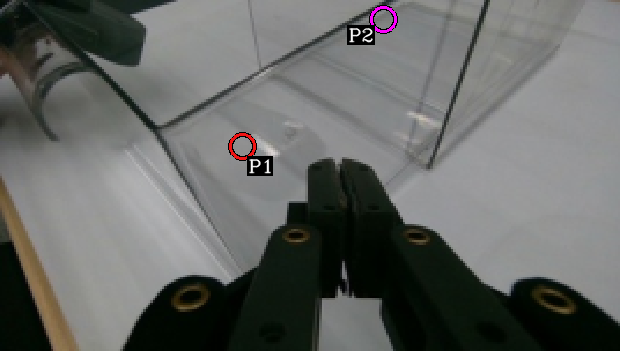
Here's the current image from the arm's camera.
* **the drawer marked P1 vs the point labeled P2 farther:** point labeled P2
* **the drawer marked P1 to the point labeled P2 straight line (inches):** 8
